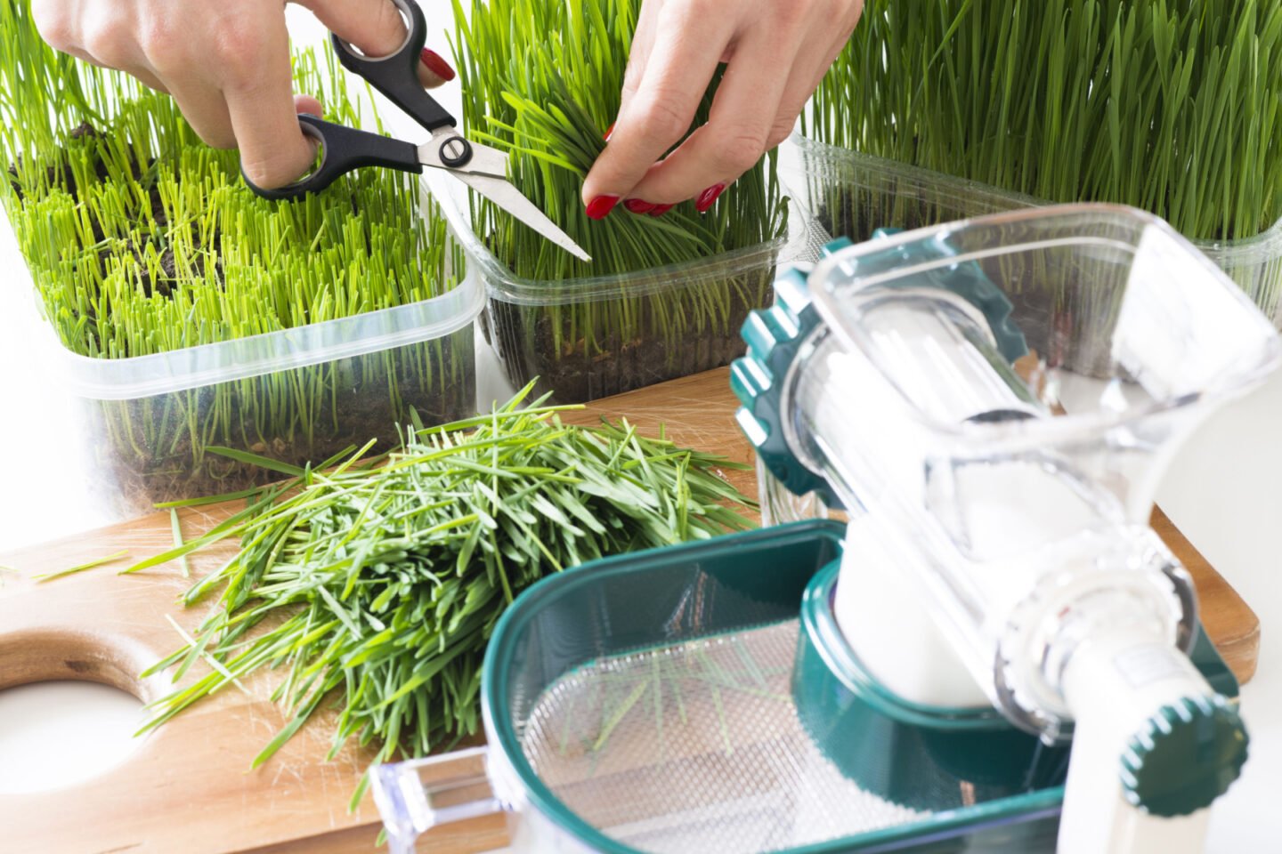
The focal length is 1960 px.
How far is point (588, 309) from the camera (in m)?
0.735
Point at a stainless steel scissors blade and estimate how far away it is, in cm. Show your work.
Position in the image: (494, 184)
Opposite edges: (433, 137), (591, 259)
Apparent size = sqrt((591 - 433)^2 + (259 - 137)^2) = 200 px
True size: about 7.3 cm
Distance from the camera = focal length * true size / apparent size = 1960 * 7.3 / 200 = 71.5 cm
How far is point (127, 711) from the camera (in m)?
0.653
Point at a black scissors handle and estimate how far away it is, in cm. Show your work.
Position in the image: (343, 157)
Opposite edges: (245, 181), (417, 146)
Apparent size = sqrt((417 - 245)^2 + (181 - 146)^2) = 176 px
True size: about 6.4 cm
Distance from the camera = focal length * true size / apparent size = 1960 * 6.4 / 176 = 71.3 cm
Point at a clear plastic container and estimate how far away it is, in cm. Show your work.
Position in the image: (267, 398)
Opposite edges: (78, 433), (471, 352)
Apparent size = sqrt((471 - 78)^2 + (433 - 352)^2) = 401 px
True size: about 14.3 cm
Distance from the camera = focal length * true size / apparent size = 1960 * 14.3 / 401 = 69.9 cm
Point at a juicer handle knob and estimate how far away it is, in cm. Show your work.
Position in the image: (1185, 755)
Opposite edges: (1131, 803), (1236, 710)
Apparent size = sqrt((1236 - 1131)^2 + (803 - 710)^2) = 140 px
True size: about 3.3 cm
Distance from the camera = focal length * true size / apparent size = 1960 * 3.3 / 140 = 46.2 cm
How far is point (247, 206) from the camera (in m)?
0.744
